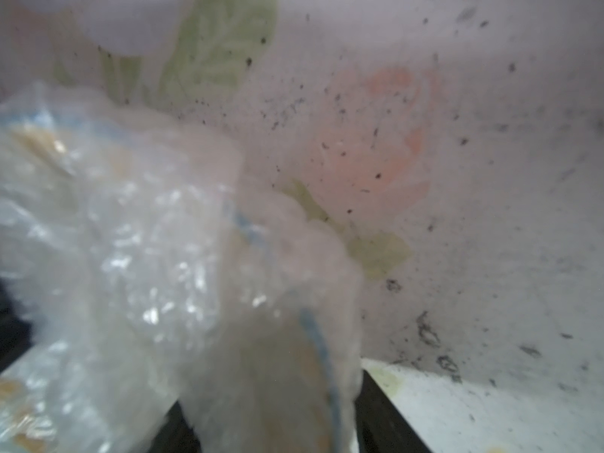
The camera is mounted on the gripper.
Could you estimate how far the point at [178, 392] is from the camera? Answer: About 7.3 cm
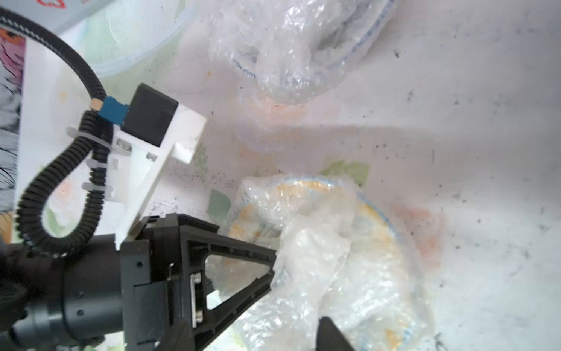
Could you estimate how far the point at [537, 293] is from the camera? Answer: About 16.5 cm
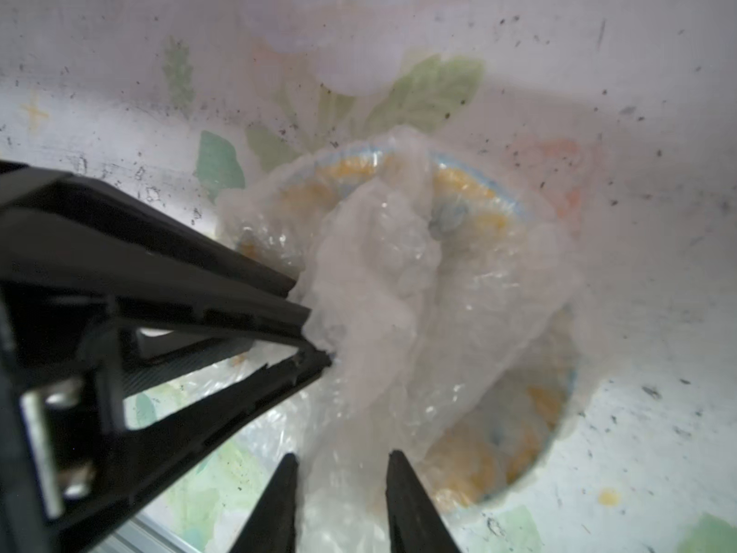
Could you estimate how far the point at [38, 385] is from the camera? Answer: About 5.3 cm
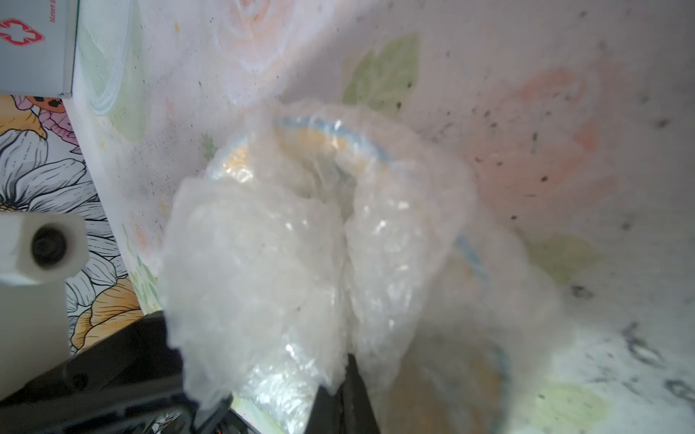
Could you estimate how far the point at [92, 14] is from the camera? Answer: About 24.6 cm
